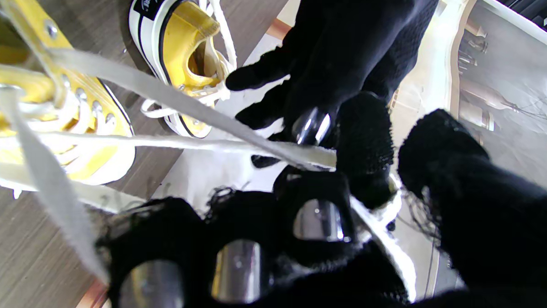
How far away does point (54, 225) sit from the point where this was shot (centimetres)? Answer in JSON.
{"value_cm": 23.5}
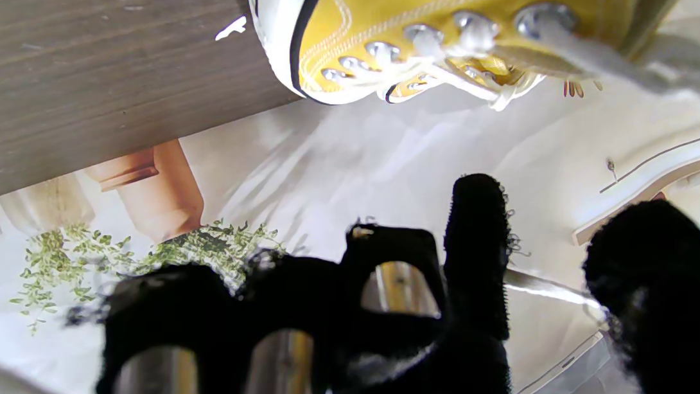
How far away does point (527, 335) sit from the point where this was shot (centimetres)? Answer in JSON.
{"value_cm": 62.5}
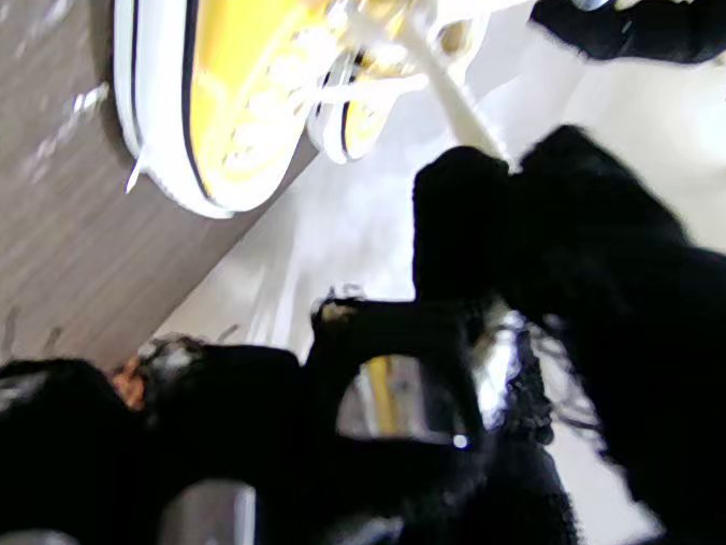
How far away does point (632, 271) sit from the point where this was shot (centimetres)? Answer in JSON.
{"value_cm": 7.7}
